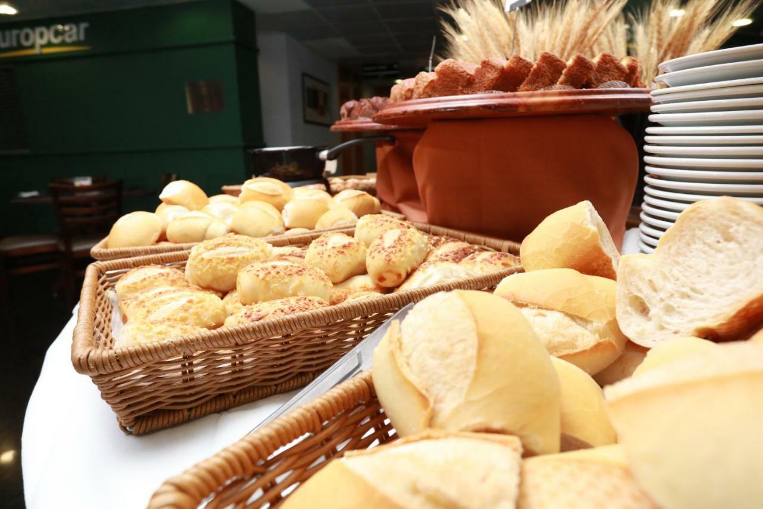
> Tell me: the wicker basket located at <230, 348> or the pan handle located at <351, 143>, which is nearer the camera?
wicker basket
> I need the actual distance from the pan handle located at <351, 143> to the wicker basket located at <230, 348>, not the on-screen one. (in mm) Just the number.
498
